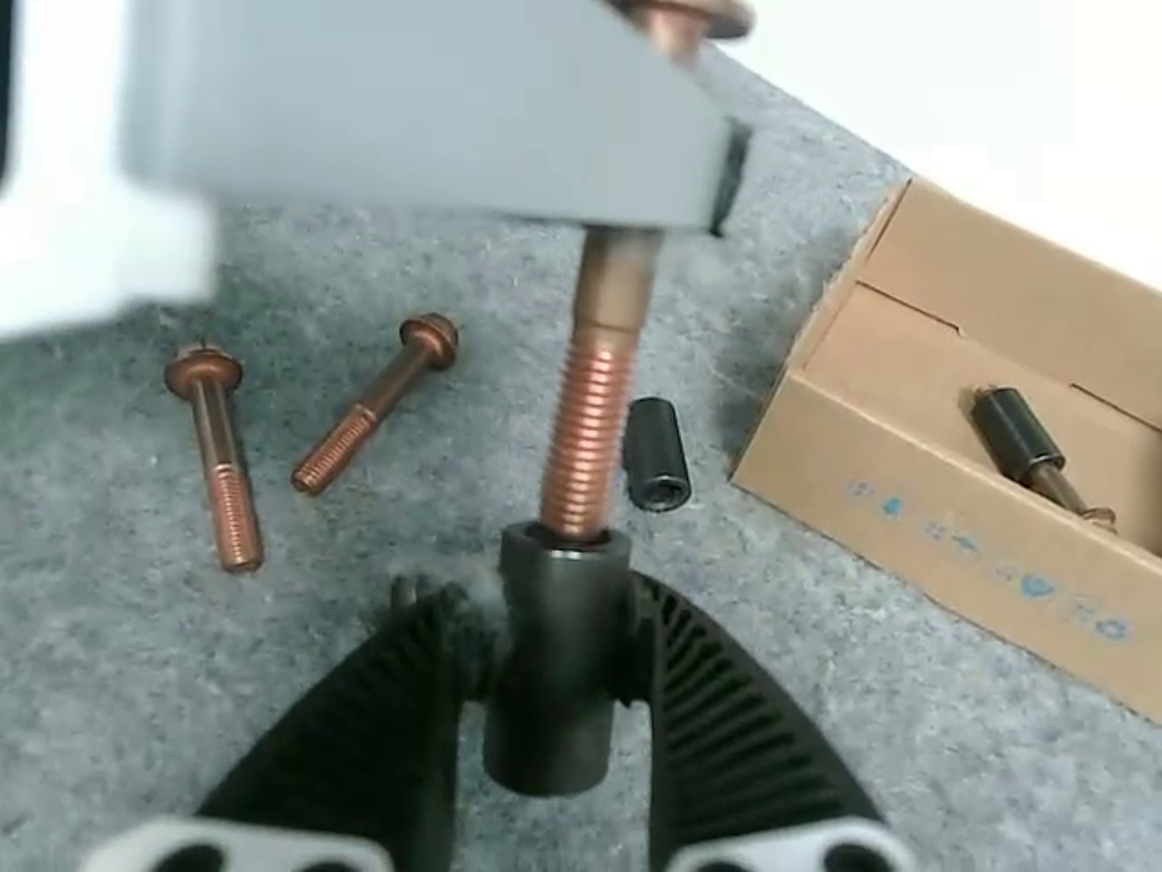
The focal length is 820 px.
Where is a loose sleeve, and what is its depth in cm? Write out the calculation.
Position in the image: (658, 455)
Opposite edges: (641, 398), (663, 510)
Span in pixels = √((663 - 641)² + (510 - 398)²) = 114 px
Actual span ≈ 3.8 cm
Distance = focal length · actual span / span in pixels = 820 · 3.8 / 114 = 27.3 cm
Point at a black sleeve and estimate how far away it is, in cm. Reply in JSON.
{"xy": [552, 700], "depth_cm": 11.5}
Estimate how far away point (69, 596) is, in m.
0.194
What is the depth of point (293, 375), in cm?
25.6
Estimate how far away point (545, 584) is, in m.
0.112
